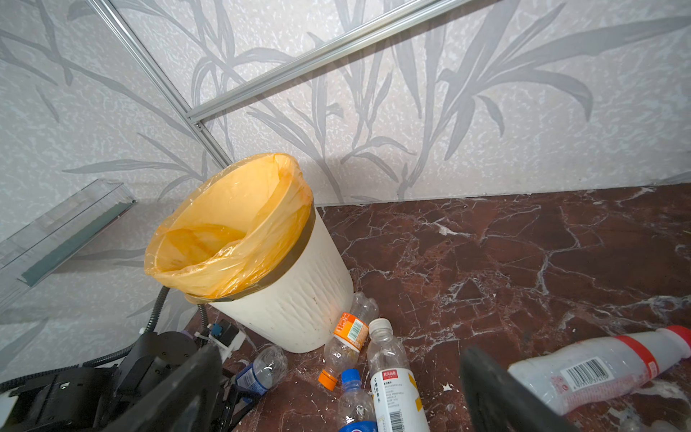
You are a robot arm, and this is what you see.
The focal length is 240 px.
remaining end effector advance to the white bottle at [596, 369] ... 11.4 cm
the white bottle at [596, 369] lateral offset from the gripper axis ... Right 29.2 cm
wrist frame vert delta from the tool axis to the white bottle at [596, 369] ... Down 17.9 cm
